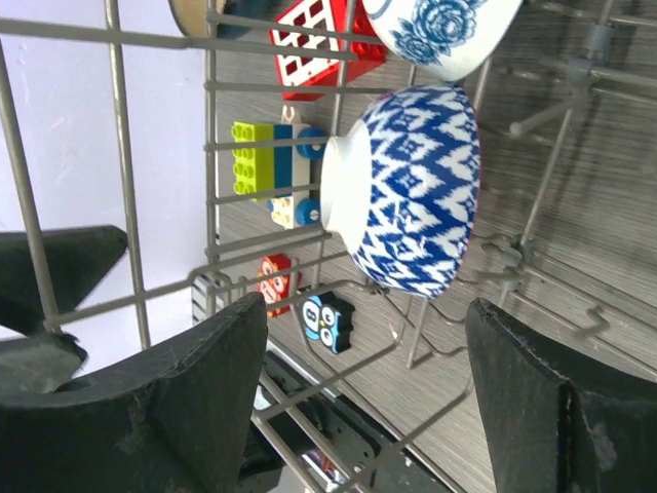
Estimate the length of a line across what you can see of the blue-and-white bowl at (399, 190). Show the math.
Real size ≈ 9.5 cm
Opposite edges: (385, 284), (413, 87)
Size in the image = √((413 − 385)² + (284 − 87)²) = 199 px
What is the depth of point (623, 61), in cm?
22.2
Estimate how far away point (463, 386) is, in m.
0.341
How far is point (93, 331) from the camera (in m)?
0.608
